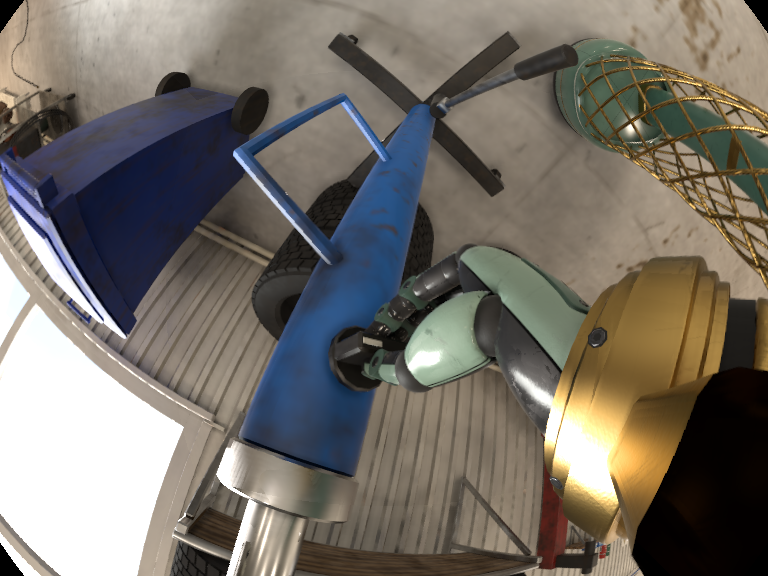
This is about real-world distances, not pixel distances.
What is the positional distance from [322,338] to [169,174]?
2.817 ft

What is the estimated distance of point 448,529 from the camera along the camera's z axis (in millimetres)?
1062

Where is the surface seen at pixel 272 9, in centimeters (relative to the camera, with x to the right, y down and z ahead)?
(-41.2, -103.0, 59.3)

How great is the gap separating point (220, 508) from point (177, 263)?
4.076 ft

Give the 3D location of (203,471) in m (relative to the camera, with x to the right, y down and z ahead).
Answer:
(-0.755, 0.768, 0.809)

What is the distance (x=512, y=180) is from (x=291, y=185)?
979mm

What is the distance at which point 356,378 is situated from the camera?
154 mm

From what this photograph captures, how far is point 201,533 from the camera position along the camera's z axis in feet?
1.263

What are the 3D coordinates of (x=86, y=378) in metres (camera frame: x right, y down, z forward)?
(-10.769, 3.276, 5.455)

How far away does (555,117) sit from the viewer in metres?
0.736

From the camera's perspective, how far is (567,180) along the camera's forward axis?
896 millimetres

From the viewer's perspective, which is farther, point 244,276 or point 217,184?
point 244,276

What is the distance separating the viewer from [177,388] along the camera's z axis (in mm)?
942

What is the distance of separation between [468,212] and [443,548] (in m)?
1.708

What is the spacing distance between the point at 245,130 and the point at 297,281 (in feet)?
2.201

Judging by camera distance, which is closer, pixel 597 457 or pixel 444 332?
pixel 597 457

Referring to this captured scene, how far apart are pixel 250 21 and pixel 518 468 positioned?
276.8 cm

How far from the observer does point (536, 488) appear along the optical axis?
1384mm

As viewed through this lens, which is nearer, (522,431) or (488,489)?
(488,489)

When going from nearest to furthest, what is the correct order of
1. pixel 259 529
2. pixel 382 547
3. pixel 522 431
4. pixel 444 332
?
pixel 444 332 < pixel 259 529 < pixel 382 547 < pixel 522 431

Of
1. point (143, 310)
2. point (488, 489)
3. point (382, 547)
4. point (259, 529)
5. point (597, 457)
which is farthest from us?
point (488, 489)

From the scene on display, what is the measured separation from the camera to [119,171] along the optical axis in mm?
410

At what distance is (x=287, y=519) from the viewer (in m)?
0.112
